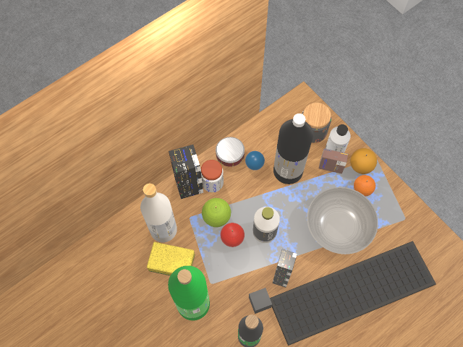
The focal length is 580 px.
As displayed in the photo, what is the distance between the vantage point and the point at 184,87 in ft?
5.86

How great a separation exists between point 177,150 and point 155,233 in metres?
0.23

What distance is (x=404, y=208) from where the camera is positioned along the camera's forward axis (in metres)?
1.65

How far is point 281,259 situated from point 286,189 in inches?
12.64

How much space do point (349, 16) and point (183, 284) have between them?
1941mm

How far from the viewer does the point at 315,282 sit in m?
1.55

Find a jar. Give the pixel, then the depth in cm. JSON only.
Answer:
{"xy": [317, 120], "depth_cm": 164.5}

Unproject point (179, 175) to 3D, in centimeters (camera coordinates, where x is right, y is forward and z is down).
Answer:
(-13.6, 150.9, 0.5)

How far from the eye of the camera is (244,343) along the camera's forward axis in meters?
1.43

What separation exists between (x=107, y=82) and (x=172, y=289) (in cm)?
57.0

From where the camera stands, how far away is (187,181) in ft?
5.11

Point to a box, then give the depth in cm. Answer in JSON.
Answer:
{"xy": [187, 171], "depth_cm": 150.2}

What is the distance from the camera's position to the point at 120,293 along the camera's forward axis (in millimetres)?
1550

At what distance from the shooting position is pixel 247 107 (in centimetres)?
221.9

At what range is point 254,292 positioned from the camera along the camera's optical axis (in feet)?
4.93

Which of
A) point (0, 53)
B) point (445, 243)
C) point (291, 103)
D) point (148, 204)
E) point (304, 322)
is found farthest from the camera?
point (0, 53)

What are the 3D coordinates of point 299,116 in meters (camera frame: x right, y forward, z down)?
(0.168, 1.413, -0.139)

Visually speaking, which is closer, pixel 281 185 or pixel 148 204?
pixel 148 204
